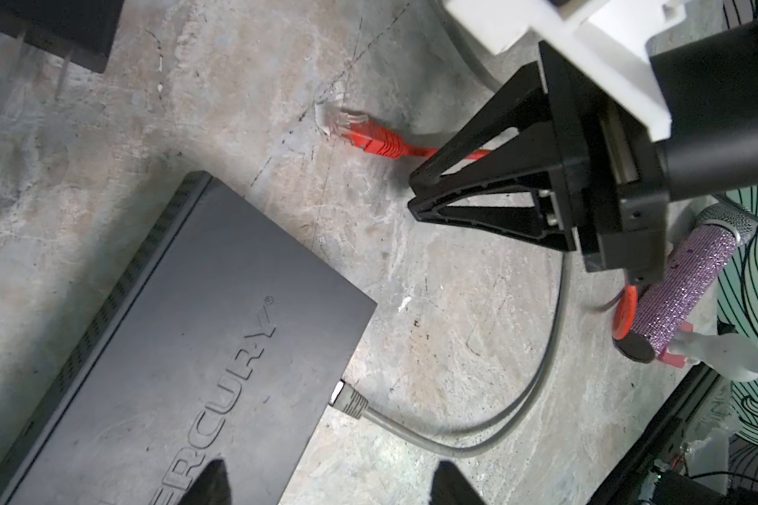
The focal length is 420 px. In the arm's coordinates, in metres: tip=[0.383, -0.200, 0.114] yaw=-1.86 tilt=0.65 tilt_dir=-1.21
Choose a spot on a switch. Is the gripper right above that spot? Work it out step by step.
Switch: pixel (156, 393)
Where the gripper would land: (216, 363)
Error right in the image ≈ -0.022 m
Error up in the image ≈ -0.007 m
Image right, in the arm's axes = (cos(yaw), sin(yaw)) = (cos(-1.86), sin(-1.86)) = (-0.285, -0.958)
Image up, in the arm's axes = (-sin(yaw), cos(yaw)) = (0.958, -0.285)
Move = error right × image right + error up × image up = -0.022 × (-0.285, -0.958) + (-0.007) × (0.958, -0.285) = (0.000, 0.023) m
Goal = tip + move = (0.383, -0.200) + (0.000, 0.023) = (0.383, -0.177) m
Length of the move = √(0.000² + 0.023²) = 0.023 m
Lined up (within 0.02 m)? 0.023 ≥ 0.02, so no
